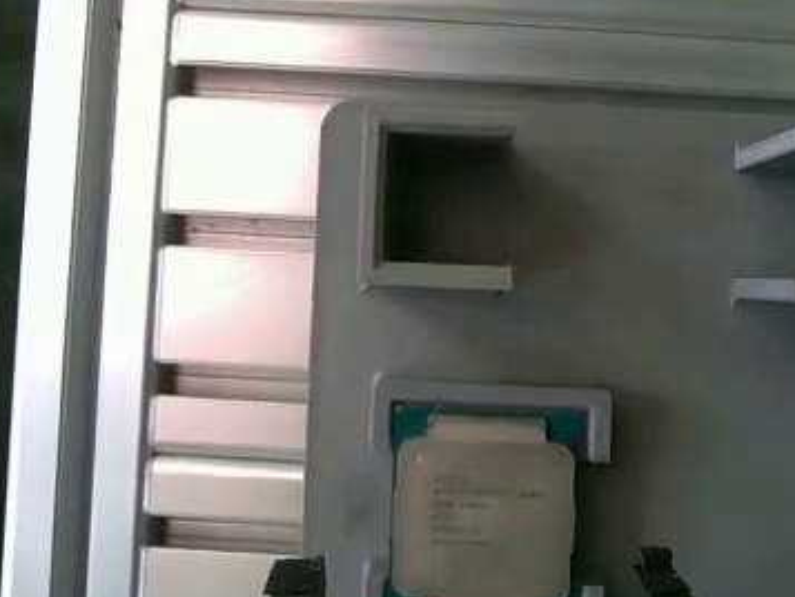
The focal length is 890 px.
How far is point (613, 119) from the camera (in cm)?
22.9
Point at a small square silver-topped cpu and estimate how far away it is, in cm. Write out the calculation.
Location: (484, 491)
Opposite edges: (395, 515), (573, 521)
Apparent span = sqrt((573 - 395)^2 + (521 - 515)^2) = 178 px
Actual span: about 4.3 cm
Distance from the camera = focal length * actual span / apparent span = 890 * 4.3 / 178 = 21.5 cm
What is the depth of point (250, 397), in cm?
23.6
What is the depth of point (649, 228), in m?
0.228
